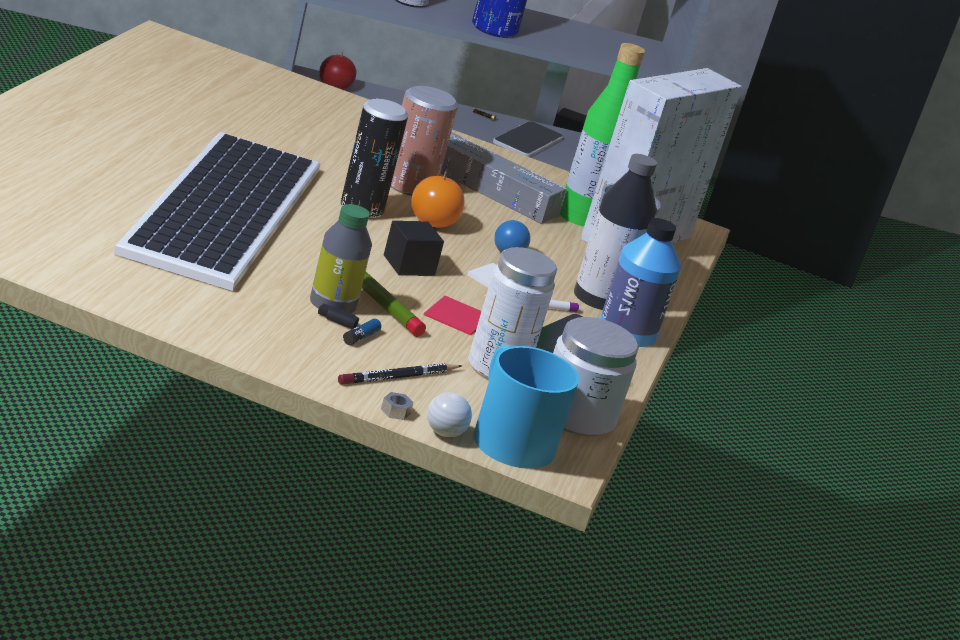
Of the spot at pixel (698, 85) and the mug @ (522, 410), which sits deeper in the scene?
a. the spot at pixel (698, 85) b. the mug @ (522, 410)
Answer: a. the spot at pixel (698, 85)
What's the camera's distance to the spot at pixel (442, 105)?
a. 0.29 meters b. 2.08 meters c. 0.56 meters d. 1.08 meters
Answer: b. 2.08 meters
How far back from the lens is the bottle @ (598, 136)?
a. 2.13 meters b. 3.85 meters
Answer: a. 2.13 meters
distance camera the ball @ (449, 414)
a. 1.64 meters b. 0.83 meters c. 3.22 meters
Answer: a. 1.64 meters
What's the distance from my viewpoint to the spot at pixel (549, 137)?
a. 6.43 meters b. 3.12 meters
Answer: b. 3.12 meters
